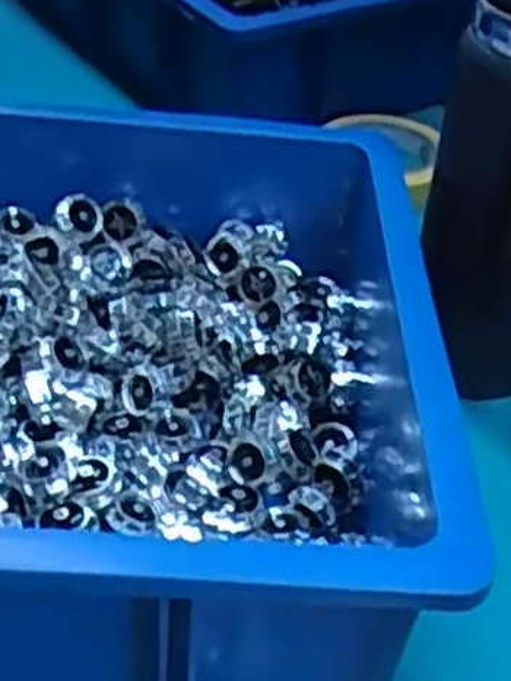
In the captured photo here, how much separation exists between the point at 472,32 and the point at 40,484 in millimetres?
289

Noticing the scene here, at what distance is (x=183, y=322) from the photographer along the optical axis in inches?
19.89

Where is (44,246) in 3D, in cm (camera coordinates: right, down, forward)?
(-11.2, -5.0, 54.0)

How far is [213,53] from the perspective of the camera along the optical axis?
2.573 feet

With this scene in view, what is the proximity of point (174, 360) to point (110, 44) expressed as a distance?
22.78 inches

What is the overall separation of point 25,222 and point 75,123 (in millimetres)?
63

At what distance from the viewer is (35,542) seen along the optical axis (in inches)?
12.11

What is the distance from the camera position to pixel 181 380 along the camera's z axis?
50.4 centimetres

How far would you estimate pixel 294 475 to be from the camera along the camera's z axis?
0.462 metres

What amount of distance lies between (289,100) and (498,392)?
0.367 meters

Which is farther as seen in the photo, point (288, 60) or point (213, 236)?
point (288, 60)

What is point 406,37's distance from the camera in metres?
0.817

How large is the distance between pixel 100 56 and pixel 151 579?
0.824 m

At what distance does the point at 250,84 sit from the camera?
2.605 ft

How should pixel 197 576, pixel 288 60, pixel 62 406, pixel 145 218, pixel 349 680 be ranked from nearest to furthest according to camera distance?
pixel 197 576 → pixel 349 680 → pixel 62 406 → pixel 145 218 → pixel 288 60

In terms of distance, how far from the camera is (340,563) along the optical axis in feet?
0.999

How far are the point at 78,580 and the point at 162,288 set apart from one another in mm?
249

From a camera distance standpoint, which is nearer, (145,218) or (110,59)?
(145,218)

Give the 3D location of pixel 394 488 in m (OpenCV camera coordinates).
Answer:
(0.064, 0.068, 0.453)

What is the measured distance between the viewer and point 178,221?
1.929 ft

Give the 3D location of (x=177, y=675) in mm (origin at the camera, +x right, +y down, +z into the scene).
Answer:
(-27, 115, 347)

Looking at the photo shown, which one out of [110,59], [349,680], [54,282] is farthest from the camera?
[110,59]
